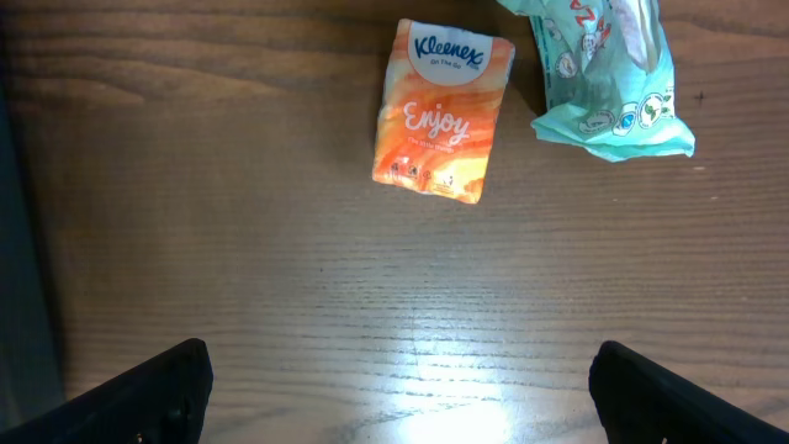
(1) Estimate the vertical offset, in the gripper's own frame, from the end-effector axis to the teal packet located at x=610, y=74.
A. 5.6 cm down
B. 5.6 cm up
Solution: B. 5.6 cm up
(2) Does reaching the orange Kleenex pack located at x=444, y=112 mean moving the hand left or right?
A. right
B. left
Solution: A. right
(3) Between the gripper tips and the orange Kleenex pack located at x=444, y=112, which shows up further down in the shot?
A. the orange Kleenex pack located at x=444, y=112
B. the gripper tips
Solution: B. the gripper tips
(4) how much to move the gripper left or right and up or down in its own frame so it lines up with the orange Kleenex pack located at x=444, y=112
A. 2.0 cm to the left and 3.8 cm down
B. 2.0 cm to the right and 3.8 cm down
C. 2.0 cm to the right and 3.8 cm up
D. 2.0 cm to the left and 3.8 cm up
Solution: C. 2.0 cm to the right and 3.8 cm up
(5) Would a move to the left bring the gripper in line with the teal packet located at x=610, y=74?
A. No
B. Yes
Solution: A. No
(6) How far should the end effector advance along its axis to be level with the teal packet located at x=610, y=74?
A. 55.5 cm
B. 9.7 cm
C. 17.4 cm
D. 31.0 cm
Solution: B. 9.7 cm
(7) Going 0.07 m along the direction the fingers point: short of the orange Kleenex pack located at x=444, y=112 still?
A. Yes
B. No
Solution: A. Yes
